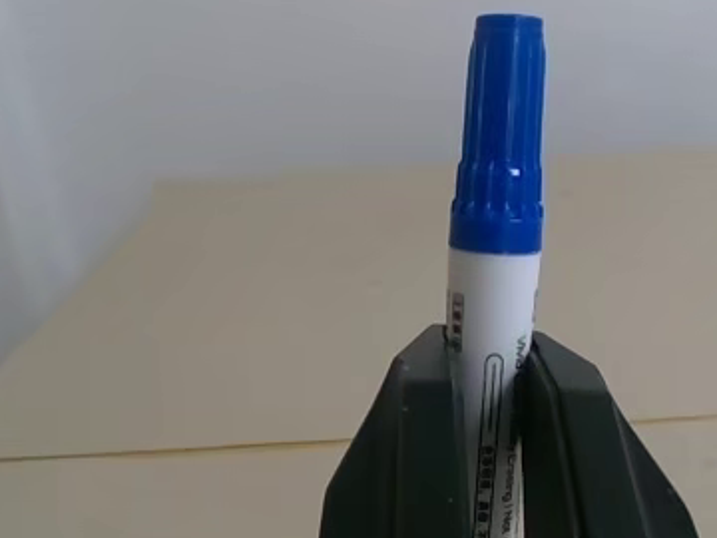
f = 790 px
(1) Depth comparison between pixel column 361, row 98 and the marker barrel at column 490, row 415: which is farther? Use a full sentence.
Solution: Of pixel column 361, row 98 and the marker barrel at column 490, row 415, the one with the larger depth is pixel column 361, row 98.
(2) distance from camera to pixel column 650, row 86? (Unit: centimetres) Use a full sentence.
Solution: In camera coordinates, pixel column 650, row 86 has a depth of 81.4 cm.
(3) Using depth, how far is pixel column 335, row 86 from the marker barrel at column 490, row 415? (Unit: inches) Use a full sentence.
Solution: In the real scene, pixel column 335, row 86 and the marker barrel at column 490, row 415 are separated by 28.7 in, point to point.
